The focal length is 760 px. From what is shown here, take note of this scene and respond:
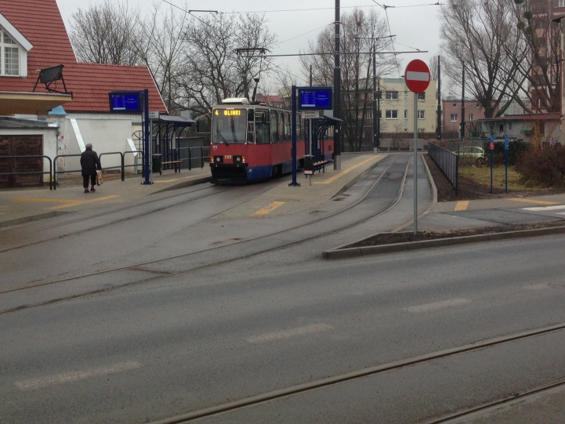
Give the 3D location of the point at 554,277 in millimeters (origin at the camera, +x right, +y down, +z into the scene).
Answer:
(3847, 921, 10566)

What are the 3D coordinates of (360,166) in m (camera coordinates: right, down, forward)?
(4.20, -2.46, 40.83)

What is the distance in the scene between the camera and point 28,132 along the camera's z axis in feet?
95.8

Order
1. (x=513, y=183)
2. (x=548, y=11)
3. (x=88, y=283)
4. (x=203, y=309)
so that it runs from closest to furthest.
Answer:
(x=203, y=309) → (x=88, y=283) → (x=513, y=183) → (x=548, y=11)

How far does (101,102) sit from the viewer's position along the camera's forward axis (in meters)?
36.6

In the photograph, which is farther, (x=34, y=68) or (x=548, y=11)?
(x=548, y=11)

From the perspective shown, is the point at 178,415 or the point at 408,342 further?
the point at 408,342

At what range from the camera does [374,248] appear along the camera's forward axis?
42.7 feet

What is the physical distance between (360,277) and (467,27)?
5293cm

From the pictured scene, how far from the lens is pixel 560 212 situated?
61.1ft

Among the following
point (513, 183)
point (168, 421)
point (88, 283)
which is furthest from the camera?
point (513, 183)

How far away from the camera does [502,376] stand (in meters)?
6.19

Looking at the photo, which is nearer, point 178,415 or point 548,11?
point 178,415

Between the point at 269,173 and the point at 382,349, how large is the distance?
919 inches

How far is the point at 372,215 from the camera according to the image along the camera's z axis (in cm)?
1880

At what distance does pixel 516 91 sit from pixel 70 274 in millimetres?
55612

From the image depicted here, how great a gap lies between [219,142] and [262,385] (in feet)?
74.9

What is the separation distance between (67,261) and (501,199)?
13489 millimetres

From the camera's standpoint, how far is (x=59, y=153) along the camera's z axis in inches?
1307

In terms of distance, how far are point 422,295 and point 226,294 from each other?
98.4 inches

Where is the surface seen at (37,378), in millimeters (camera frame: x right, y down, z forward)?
(-2016, 1367, 6312)

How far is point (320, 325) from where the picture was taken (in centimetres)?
793

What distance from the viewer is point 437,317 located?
8.26m
